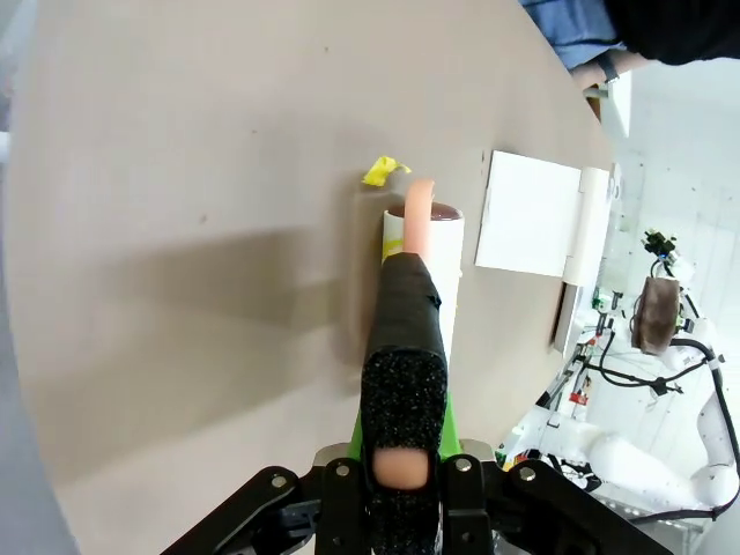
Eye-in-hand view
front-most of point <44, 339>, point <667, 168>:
Point <44, 339>
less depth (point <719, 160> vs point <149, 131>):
Point <149, 131>
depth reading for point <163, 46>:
119 mm
